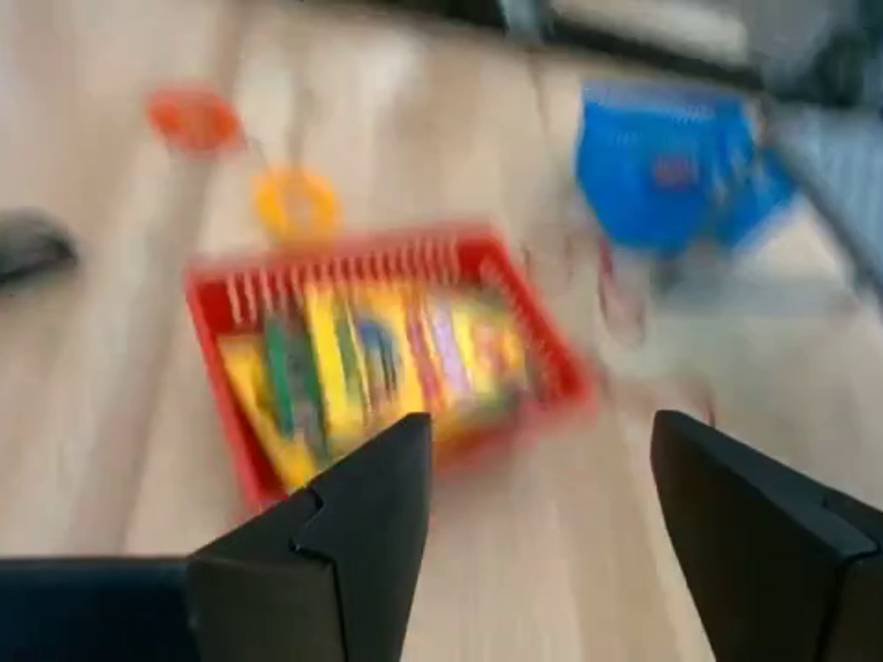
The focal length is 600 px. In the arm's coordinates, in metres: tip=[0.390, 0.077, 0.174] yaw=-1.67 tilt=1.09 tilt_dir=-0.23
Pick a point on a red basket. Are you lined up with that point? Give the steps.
Red basket: at (449, 254)
Spot straight below the gripper: (401, 653)
Offset right in the image ≈ 0.000 m
Offset up in the image ≈ 0.176 m
Image right, in the arm's axes = (cos(yaw), sin(yaw)) = (cos(-1.67), sin(-1.67)) = (-0.099, -0.995)
Image up, in the arm's axes = (-sin(yaw), cos(yaw)) = (0.995, -0.099)
Move = offset right × image right + offset up × image up = 0.000 × (-0.099, -0.995) + 0.176 × (0.995, -0.099) = (0.175, -0.017) m
Goal = tip + move = (0.390, 0.077) + (0.175, -0.017) = (0.565, 0.060) m
Distance to move = √(0.175² + (-0.017)²) = 0.176 m
Lined up (within 0.02 m)? 0.176 ≥ 0.02, so no
